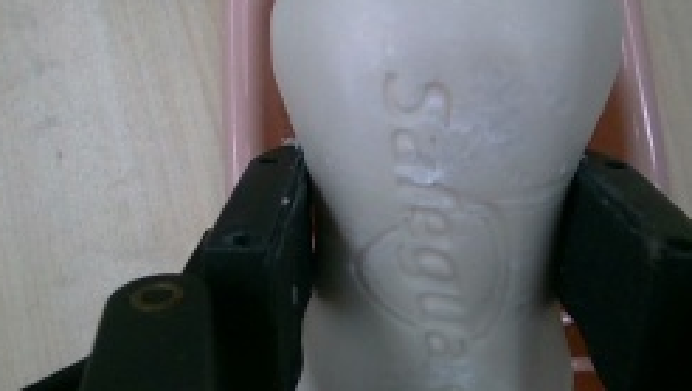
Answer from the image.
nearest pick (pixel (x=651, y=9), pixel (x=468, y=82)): pixel (x=468, y=82)
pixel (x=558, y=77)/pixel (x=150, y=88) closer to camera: pixel (x=558, y=77)
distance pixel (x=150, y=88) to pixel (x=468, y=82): 0.11 m
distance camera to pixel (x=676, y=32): 0.15 m
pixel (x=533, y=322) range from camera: 0.08 m
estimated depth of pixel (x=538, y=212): 0.08 m
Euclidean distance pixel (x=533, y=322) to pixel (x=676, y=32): 0.11 m
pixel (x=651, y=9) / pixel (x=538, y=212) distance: 0.11 m
